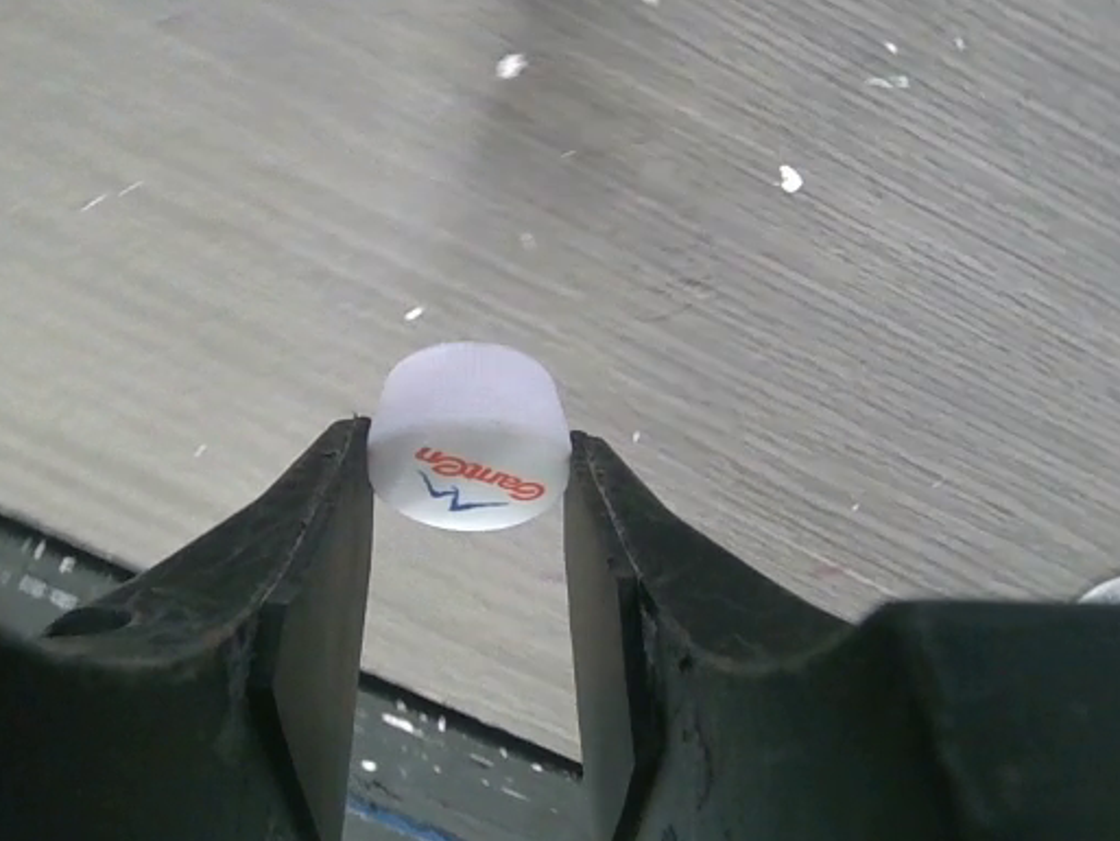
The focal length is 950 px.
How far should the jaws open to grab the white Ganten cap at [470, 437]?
My estimate is 2.8 cm.
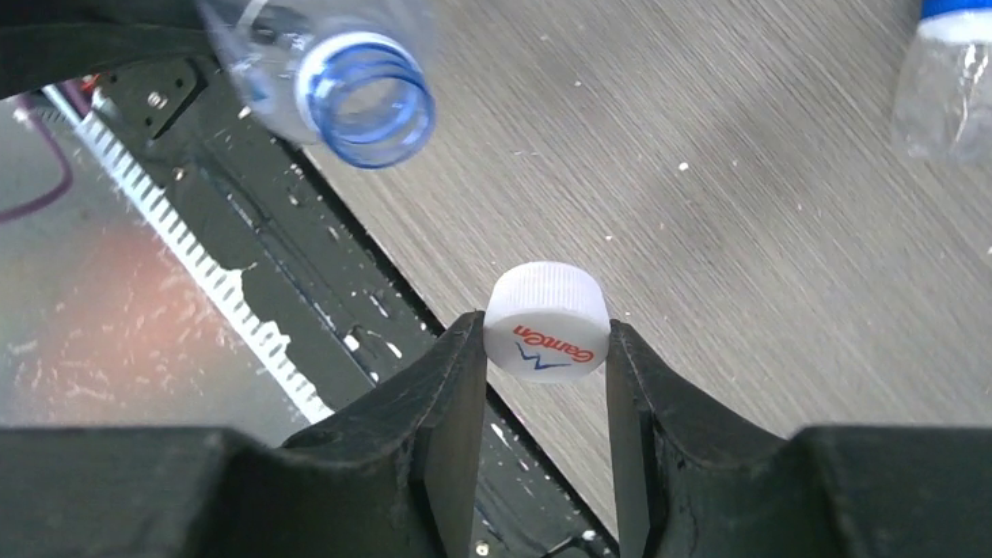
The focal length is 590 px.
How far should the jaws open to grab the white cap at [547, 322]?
My estimate is 2.8 cm.
